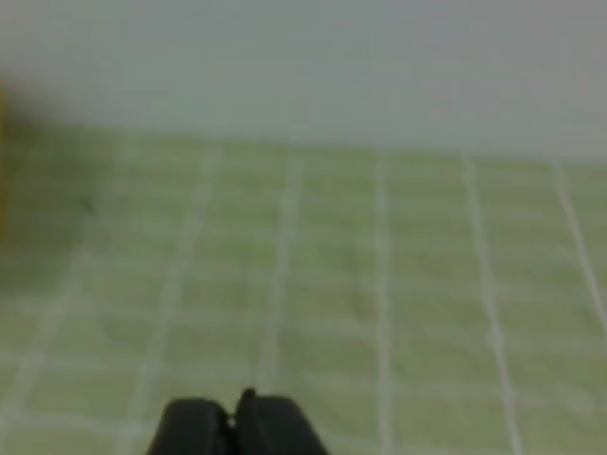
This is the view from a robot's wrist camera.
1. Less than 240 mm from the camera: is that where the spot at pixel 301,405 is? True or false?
false
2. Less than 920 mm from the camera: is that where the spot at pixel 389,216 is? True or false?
true
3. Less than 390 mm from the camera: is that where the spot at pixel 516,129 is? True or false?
false
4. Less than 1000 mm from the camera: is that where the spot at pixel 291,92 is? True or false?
true
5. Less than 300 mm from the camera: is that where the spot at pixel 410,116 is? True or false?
false
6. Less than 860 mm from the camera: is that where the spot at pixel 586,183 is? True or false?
true
